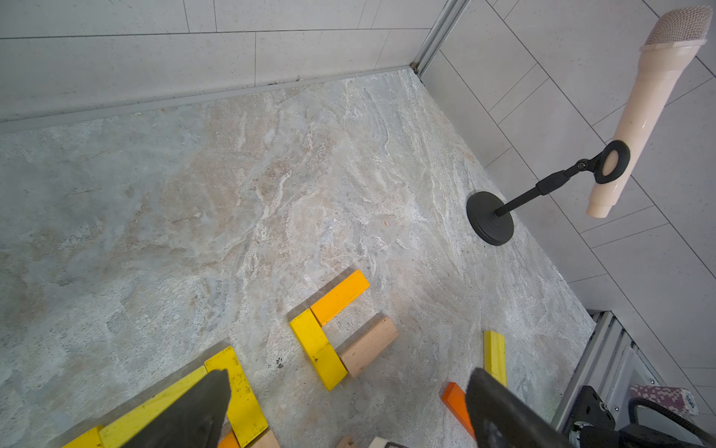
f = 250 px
the yellow block at (311, 338) lateral side relative to the gripper:
left
the yellow block at (311, 338) forward distance from tips along the approach axis:
15.9 cm
